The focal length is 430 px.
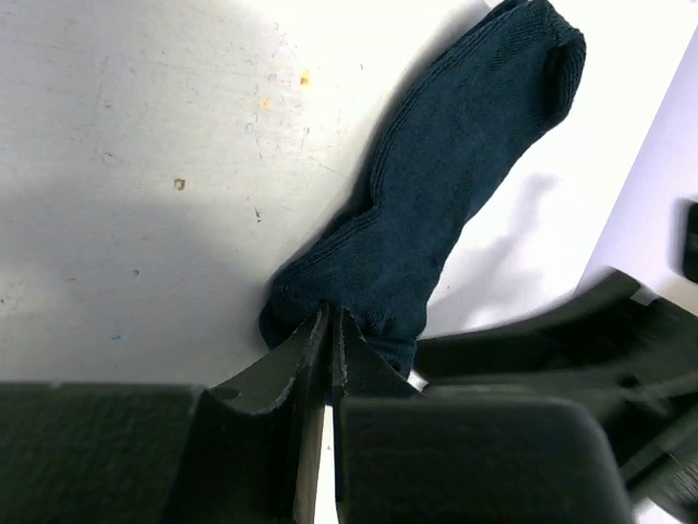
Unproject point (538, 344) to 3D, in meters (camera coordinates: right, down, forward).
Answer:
(0.090, 0.038, 0.201)

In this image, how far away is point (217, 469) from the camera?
38 mm

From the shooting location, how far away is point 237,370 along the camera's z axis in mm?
138

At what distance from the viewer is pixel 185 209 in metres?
0.10

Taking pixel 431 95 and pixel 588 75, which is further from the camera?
pixel 588 75

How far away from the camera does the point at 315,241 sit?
14.1 centimetres

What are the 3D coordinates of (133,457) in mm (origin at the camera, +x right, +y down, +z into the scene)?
(-15, 14, 31)

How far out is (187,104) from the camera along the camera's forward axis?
0.09 metres

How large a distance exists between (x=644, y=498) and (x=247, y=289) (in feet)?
0.56

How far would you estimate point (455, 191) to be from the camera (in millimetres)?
179

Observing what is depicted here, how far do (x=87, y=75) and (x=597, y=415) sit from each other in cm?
19.9

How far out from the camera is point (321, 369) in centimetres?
9.2

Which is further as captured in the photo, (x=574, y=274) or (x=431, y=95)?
(x=574, y=274)

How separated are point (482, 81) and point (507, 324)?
11.3 cm

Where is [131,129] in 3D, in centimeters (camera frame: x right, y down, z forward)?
(-4.4, -2.8, 8.6)

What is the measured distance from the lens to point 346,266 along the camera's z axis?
14.8 centimetres

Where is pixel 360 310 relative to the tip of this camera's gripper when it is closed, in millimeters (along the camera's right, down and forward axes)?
(11, 0, 15)

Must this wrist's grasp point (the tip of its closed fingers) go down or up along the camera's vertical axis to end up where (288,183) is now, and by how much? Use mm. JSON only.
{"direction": "up", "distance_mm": 41}

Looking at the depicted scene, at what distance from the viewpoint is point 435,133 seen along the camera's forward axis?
0.16m

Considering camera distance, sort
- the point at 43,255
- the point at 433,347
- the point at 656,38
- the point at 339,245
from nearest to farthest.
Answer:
1. the point at 43,255
2. the point at 339,245
3. the point at 433,347
4. the point at 656,38

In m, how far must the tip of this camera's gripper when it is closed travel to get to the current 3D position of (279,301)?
0.02

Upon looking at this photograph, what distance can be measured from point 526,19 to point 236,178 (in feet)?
0.42

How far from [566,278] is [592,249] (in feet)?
0.26

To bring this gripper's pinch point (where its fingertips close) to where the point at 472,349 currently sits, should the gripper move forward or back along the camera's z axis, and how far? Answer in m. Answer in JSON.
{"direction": "forward", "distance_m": 0.051}

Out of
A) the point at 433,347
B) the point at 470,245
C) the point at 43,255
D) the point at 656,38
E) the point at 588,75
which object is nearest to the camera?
the point at 43,255

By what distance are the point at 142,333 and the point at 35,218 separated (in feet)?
0.12

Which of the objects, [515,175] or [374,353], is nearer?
[374,353]
